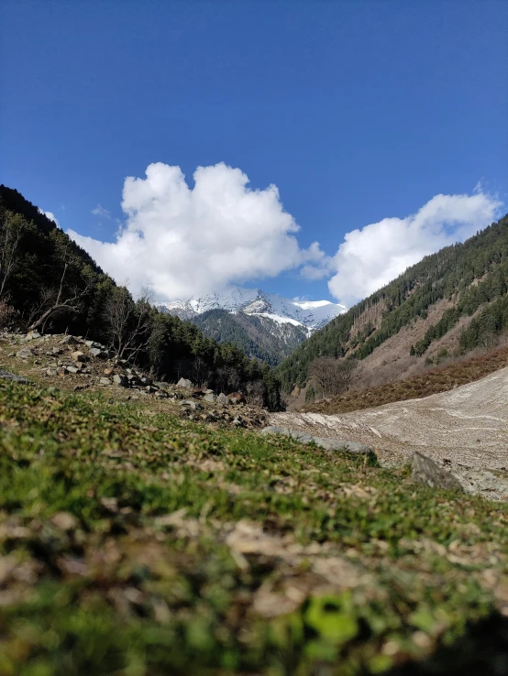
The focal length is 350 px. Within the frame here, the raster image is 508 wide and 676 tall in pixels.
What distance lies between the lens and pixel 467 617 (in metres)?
2.88

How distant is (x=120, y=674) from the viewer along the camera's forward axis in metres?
1.92

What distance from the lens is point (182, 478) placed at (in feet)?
17.2

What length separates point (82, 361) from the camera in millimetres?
22078

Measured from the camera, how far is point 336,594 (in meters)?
2.81

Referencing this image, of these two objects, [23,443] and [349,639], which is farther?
[23,443]

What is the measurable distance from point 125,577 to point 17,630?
0.74 metres

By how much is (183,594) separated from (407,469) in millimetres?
10680

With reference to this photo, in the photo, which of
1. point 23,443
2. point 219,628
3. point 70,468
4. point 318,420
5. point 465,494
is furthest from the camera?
point 318,420

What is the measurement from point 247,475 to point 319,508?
1.70 meters

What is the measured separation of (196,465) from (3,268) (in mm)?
50295

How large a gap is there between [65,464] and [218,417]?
14347 mm

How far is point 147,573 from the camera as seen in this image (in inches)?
107

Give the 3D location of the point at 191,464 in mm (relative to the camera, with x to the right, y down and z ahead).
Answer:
(-1199, 2424, 6730)

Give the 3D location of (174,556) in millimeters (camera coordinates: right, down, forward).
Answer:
(-677, 1866, 3008)

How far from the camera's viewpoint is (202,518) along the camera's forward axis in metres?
3.83

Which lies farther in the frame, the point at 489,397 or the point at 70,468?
the point at 489,397

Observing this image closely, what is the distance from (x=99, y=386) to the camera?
19.3m

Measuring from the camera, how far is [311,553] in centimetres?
360

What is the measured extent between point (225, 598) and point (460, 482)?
51.6 ft

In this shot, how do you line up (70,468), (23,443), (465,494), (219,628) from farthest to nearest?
(465,494)
(23,443)
(70,468)
(219,628)

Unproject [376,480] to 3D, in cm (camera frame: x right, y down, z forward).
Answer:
(305, 355, 877)

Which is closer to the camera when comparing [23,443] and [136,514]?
[136,514]
